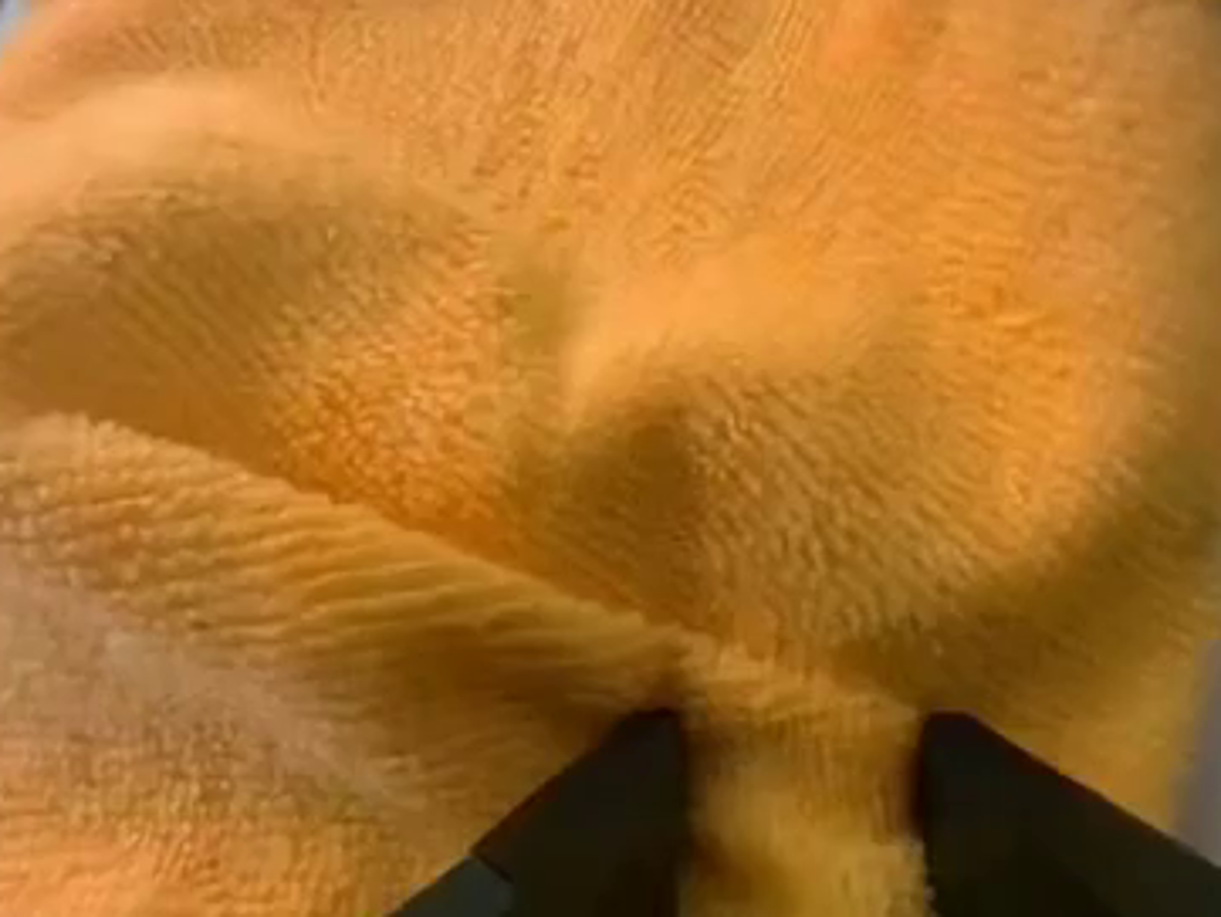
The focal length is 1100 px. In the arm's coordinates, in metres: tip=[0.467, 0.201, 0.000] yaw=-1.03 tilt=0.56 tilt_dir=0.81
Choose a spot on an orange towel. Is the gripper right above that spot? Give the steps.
Orange towel: at (793, 851)
Spot straight below the gripper: (815, 774)
Error right in the picture ≈ -0.002 m
Error up in the picture ≈ -0.007 m
Picture right, in the arm's axes = (cos(yaw), sin(yaw)) = (cos(-1.03), sin(-1.03)) = (0.515, -0.857)
Picture up, in the arm's axes = (-sin(yaw), cos(yaw)) = (0.857, 0.515)
Move = error right × picture right + error up × picture up = -0.002 × (0.515, -0.857) + (-0.007) × (0.857, 0.515) = (-0.007, -0.002) m
Goal = tip + move = (0.467, 0.201) + (-0.007, -0.002) = (0.460, 0.199) m
Distance to move = √((-0.007)² + (-0.002)²) = 0.007 m
Lined up (within 0.02 m)? 0.007 < 0.02, so yes
